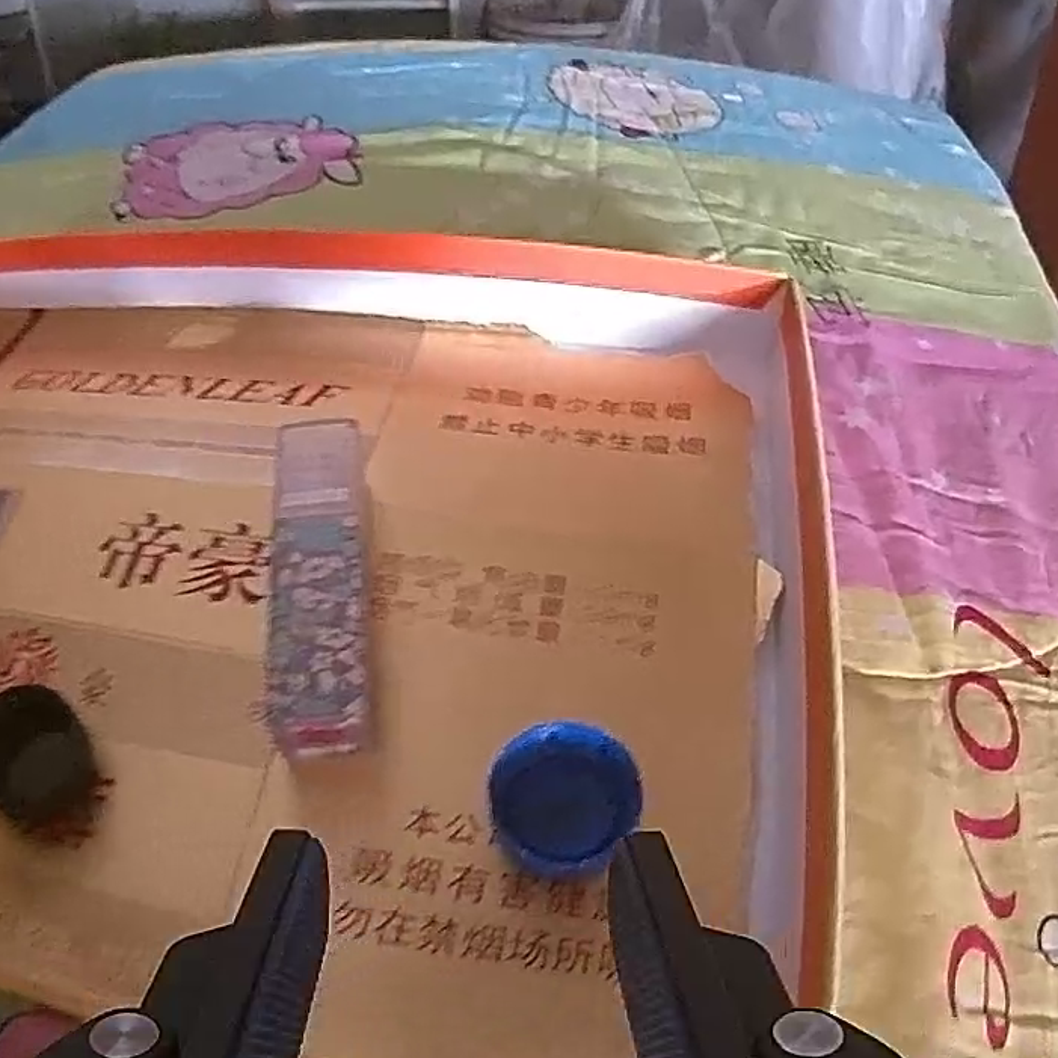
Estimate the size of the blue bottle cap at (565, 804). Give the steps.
True size ≈ 3.2 cm
Edge pixels: (565, 722), (565, 882)
Size in pixels = 882 − 722 = 160 px
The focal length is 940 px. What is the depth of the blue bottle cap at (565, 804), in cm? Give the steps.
Distance = focal length × true size / size in pixels = 940 × 3.2 / 160 = 18.8 cm
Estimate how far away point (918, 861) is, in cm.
17.9
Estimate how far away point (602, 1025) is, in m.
0.162
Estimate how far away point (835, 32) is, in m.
1.033
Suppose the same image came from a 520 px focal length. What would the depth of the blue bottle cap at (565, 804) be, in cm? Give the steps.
Distance = focal length × true size / size in pixels = 520 × 3.2 / 160 = 10.4 cm
